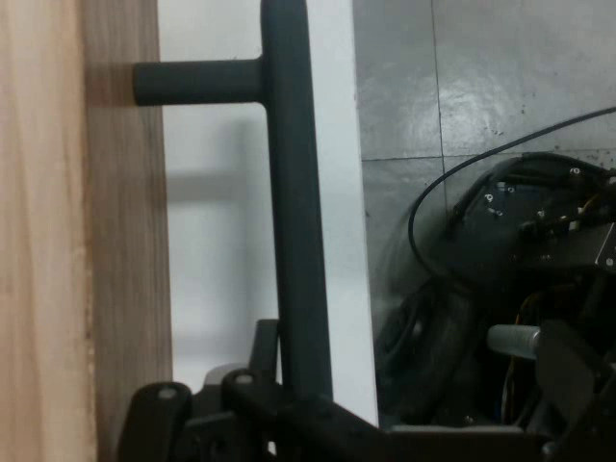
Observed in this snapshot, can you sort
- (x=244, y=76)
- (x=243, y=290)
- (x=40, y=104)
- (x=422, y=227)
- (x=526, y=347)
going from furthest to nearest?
(x=422, y=227) → (x=526, y=347) → (x=243, y=290) → (x=244, y=76) → (x=40, y=104)

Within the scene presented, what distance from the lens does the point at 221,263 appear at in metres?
0.26

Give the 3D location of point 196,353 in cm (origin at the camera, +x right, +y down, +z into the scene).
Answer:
(-4.9, 5.4, 25.5)

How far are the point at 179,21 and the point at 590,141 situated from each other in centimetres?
73.7

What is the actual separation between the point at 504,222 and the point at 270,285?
1.606 ft

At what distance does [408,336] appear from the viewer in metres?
0.70

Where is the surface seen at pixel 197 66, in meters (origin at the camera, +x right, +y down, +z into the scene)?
(-0.029, -0.043, 0.154)

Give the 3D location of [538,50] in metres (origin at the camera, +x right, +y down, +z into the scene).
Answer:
(0.332, -0.260, 0.849)

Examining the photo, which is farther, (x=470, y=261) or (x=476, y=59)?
(x=476, y=59)

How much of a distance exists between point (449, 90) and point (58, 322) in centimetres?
80.3

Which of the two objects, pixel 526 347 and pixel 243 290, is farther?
pixel 526 347

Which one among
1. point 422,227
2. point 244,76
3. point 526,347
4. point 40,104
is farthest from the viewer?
point 422,227

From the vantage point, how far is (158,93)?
15.5 cm

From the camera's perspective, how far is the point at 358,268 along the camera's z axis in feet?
0.84

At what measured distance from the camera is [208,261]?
25.8 centimetres

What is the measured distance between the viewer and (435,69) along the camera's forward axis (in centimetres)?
83.8

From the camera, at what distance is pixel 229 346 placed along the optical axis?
255 mm

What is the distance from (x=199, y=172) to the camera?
26.1 cm

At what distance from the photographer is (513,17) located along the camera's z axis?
0.85 meters

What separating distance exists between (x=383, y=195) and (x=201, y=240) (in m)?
0.58

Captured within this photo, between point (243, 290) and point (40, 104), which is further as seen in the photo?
point (243, 290)

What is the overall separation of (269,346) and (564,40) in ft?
2.80

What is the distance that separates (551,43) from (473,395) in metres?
0.52
